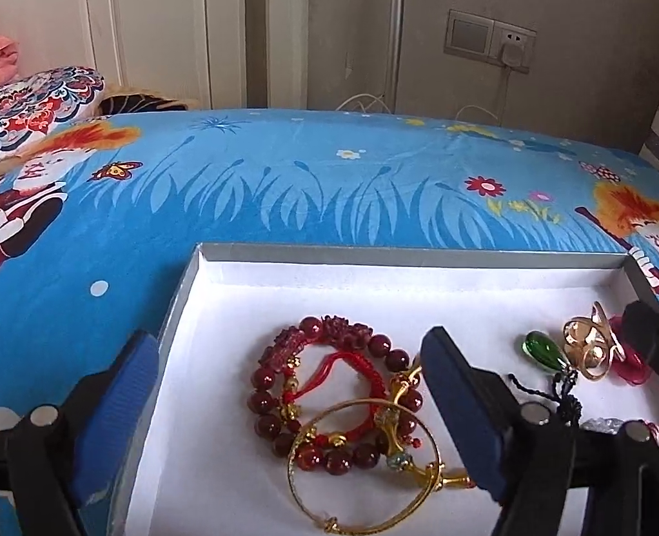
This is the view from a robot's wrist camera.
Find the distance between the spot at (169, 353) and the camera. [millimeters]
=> about 165 millimeters
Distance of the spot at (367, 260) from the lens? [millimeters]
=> about 219 millimeters
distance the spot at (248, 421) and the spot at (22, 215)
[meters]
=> about 0.259 meters
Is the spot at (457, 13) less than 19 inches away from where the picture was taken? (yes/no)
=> no
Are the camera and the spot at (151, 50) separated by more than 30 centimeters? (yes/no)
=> yes
